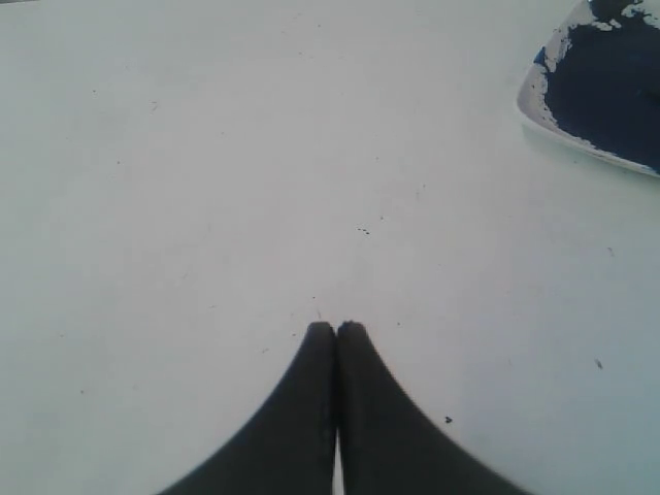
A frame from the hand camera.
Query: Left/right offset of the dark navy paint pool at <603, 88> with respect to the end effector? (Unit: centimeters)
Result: Should be 20.8 centimeters to the right.
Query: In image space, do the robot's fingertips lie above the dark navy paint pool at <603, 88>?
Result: No.
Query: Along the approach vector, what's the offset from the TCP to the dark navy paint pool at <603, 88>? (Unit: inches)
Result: 11.9 inches more.
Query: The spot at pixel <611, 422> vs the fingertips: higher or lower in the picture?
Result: The spot at pixel <611, 422> is lower in the picture.
